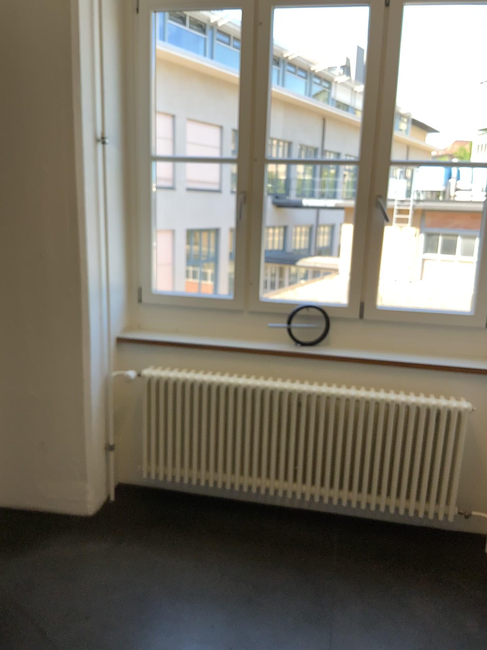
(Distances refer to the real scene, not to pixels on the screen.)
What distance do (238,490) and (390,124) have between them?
2013 millimetres

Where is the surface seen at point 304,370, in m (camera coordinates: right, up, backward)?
(0.32, -0.27, -2.85)

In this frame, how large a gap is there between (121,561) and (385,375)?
1.53 meters

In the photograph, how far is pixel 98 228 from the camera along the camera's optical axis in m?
2.64

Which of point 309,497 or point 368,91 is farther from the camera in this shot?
point 309,497

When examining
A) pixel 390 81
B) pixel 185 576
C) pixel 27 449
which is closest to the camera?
pixel 185 576

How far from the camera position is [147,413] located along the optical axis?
9.66ft

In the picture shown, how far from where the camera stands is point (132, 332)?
314cm

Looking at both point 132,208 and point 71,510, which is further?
point 132,208

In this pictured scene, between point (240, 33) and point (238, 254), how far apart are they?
1.11 m

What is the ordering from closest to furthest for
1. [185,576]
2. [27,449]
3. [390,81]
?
[185,576]
[390,81]
[27,449]

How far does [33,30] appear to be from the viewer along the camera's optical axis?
2.38 meters

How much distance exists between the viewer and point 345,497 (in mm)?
2809

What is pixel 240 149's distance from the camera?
2.86 meters

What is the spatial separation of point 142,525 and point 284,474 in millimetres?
759

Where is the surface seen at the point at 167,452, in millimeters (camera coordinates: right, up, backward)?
(-404, -720, -2945)

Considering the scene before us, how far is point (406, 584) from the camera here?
93.8 inches

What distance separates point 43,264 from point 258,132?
1256 millimetres

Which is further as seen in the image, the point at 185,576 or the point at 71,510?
the point at 71,510

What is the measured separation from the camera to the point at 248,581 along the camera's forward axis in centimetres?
237

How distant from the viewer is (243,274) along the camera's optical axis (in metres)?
2.98

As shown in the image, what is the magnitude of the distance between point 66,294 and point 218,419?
0.97 meters

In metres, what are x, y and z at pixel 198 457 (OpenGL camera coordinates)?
(-0.23, -0.73, -2.88)
